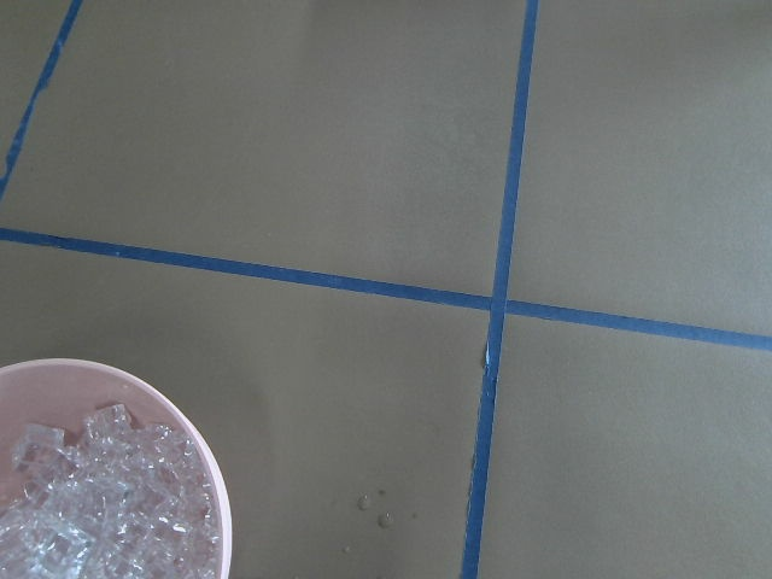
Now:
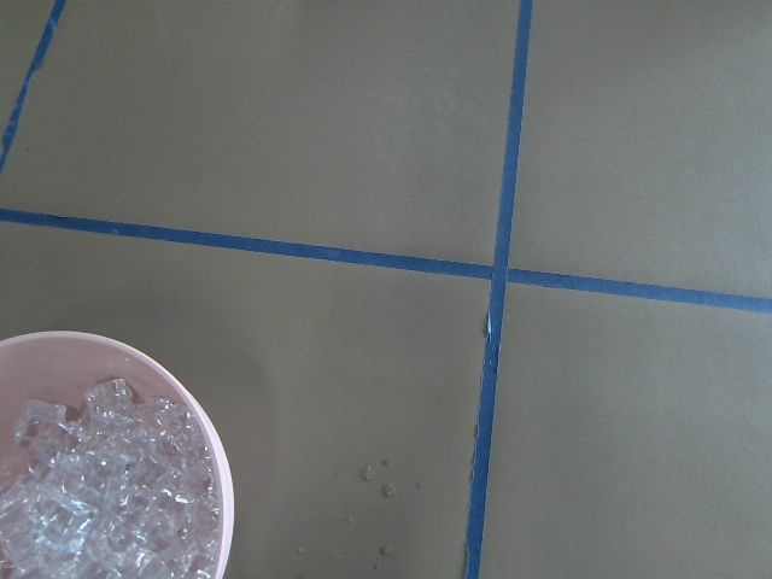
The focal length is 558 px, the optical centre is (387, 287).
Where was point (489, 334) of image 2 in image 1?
[487, 365]
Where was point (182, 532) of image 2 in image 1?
[179, 561]
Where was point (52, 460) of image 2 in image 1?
[49, 485]
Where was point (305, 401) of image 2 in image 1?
[304, 428]
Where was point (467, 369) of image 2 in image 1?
[465, 400]
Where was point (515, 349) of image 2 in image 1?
[513, 380]
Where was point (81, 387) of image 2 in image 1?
[80, 412]
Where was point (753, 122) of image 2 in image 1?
[748, 161]
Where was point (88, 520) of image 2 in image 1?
[85, 549]
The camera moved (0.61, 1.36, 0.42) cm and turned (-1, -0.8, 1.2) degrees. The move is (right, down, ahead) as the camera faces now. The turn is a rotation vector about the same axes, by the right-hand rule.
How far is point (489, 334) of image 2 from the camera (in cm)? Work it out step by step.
In image 1: (487, 365)
Lens distortion: small
Corrected for the turn = (487, 365) rotated by (1, 0.8, -1.2) degrees = (496, 353)
Parallax in y = 353 − 334 = 19 px
Pixels from centre = 353 − 287 = 66 px
Depth = (focal length × move down − pixels from centre × move ahead) ÷ parallax = (558 × 1.36 − 66 × 0.42) ÷ 19 = (758.88 − 27.72) ÷ 19 = 731.16 ÷ 19 = 38.5 cm
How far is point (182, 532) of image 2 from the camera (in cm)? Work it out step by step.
In image 1: (179, 561)
Lens distortion: small
Corrected for the turn = (179, 561) rotated by (1, 0.8, -1.2) degrees = (195, 552)
Parallax in y = 552 − 532 = 20 px
Pixels from centre = 552 − 287 = 265 px
Depth = (focal length × move down − pixels from centre × move ahead) ÷ parallax = (558 × 1.36 − 265 × 0.42) ÷ 20 = (758.88 − 111.3) ÷ 20 = 647.58 ÷ 20 = 32.4 cm
